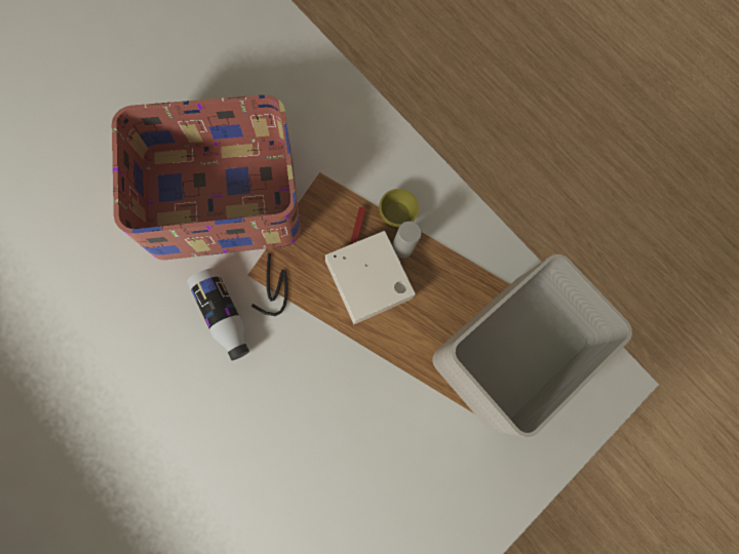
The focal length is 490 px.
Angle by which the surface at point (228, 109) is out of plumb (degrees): 0
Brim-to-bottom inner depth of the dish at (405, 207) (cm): 2.6
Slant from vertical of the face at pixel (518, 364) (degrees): 90
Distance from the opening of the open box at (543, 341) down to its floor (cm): 12.2
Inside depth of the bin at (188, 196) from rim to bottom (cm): 12.2
